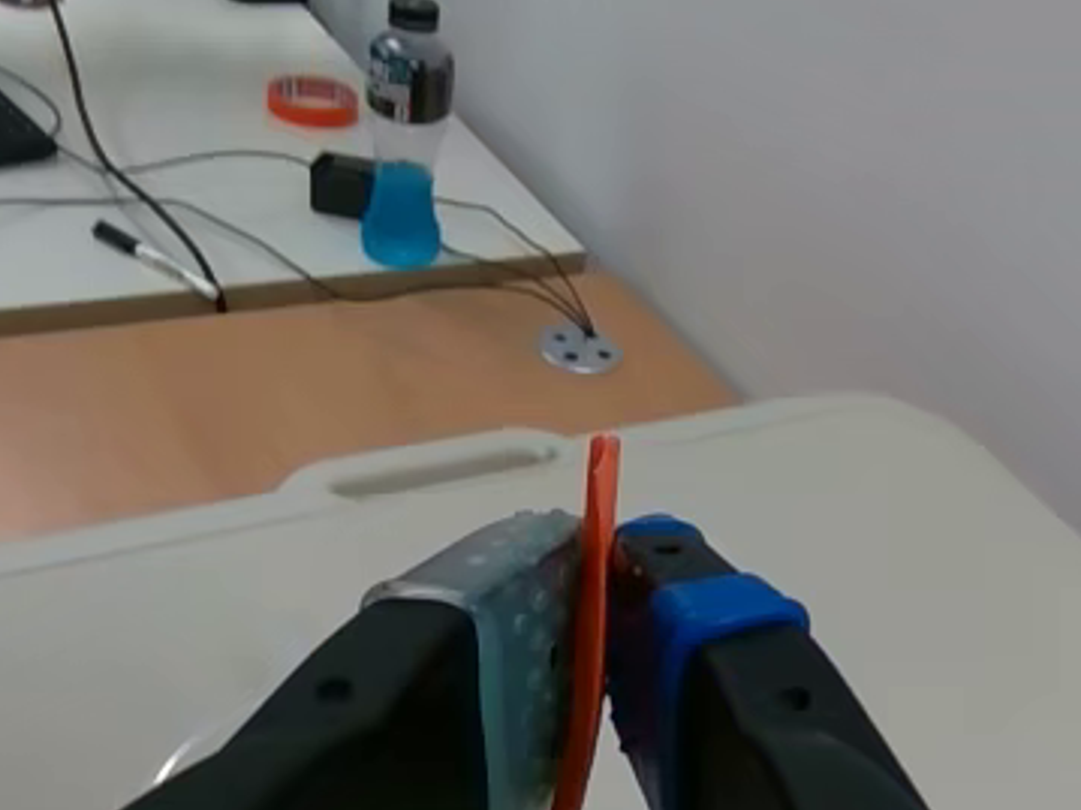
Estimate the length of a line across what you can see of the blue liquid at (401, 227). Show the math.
Physical span ≈ 8.7 cm
Opposite edges: (401, 164), (401, 266)
Apparent span = 266 − 164 = 102 px
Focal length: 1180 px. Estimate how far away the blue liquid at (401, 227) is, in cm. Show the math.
Depth = focal length × physical span / apparent span = 1180 × 8.7 / 102 = 100.6 cm
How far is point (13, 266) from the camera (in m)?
0.915
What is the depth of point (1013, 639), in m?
0.515
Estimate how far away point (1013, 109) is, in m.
0.724
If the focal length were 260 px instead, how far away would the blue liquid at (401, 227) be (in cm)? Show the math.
Depth = focal length × physical span / apparent span = 260 × 8.7 / 102 = 22.2 cm
